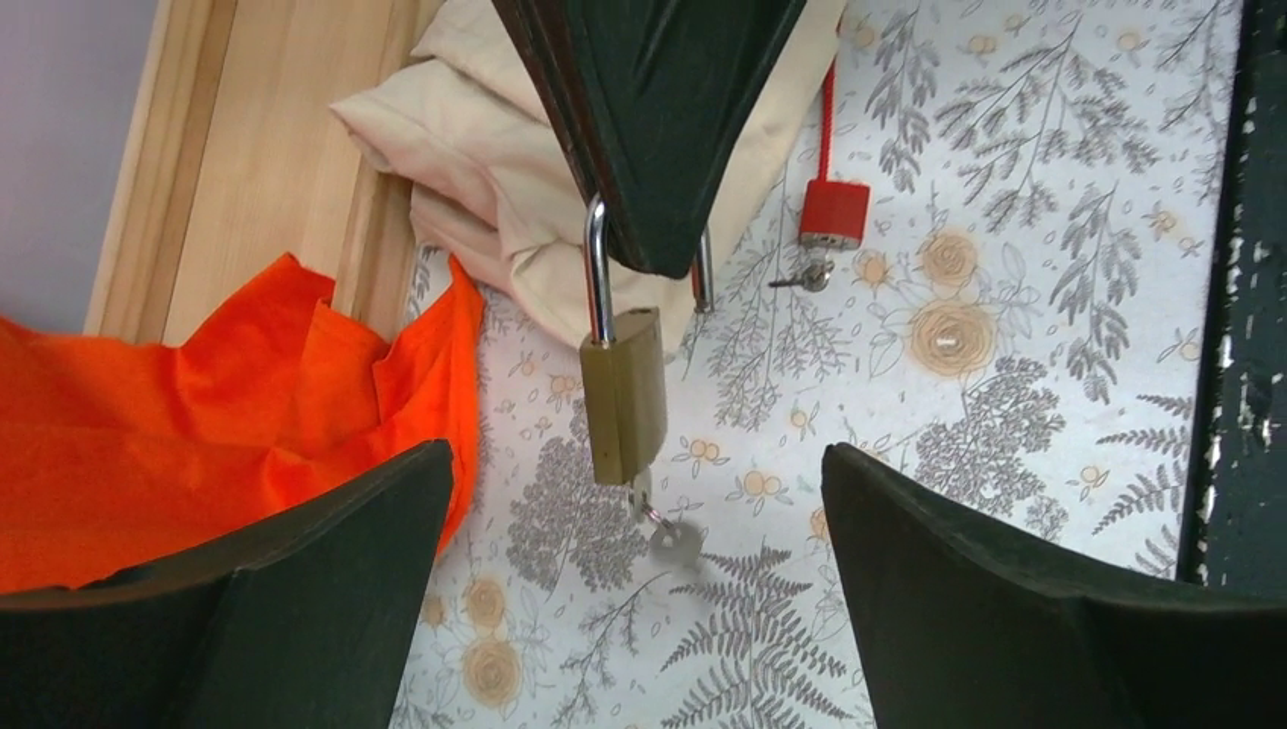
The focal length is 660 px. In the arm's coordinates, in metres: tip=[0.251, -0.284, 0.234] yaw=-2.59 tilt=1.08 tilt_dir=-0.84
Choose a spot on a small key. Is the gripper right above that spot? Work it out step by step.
Small key: at (811, 280)
Going straight down, the gripper lands at: (637, 453)
Error right in the picture ≈ 0.027 m
Error up in the picture ≈ 0.108 m
Picture right, in the arm's axes = (cos(yaw), sin(yaw)) = (cos(-2.59), sin(-2.59)) = (-0.852, -0.524)
Picture up, in the arm's axes = (-sin(yaw), cos(yaw)) = (0.524, -0.852)
Move = error right * picture right + error up * picture up = 0.027 * (-0.852, -0.524) + 0.108 * (0.524, -0.852) = (0.034, -0.106) m
Goal = tip + move = (0.251, -0.284) + (0.034, -0.106) = (0.285, -0.390) m
Length of the move = sqrt(0.034^2 + (-0.106)^2) = 0.111 m
Lined up (within 0.02 m)? 0.111 >= 0.02, so no
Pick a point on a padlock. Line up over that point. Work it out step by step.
Padlock: at (623, 368)
Going straight down, the gripper lands at: (637, 453)
Error right in the picture ≈ 0.003 m
Error up in the picture ≈ 0.017 m
Picture right, in the arm's axes = (cos(yaw), sin(yaw)) = (cos(-2.59), sin(-2.59)) = (-0.852, -0.524)
Picture up, in the arm's axes = (-sin(yaw), cos(yaw)) = (0.524, -0.852)
Move = error right * picture right + error up * picture up = 0.003 * (-0.852, -0.524) + 0.017 * (0.524, -0.852) = (0.006, -0.016) m
Goal = tip + move = (0.251, -0.284) + (0.006, -0.016) = (0.257, -0.300) m
Length of the move = sqrt(0.006^2 + (-0.016)^2) = 0.017 m
Already lined up (within 0.02 m)? 0.017 < 0.02, so yes
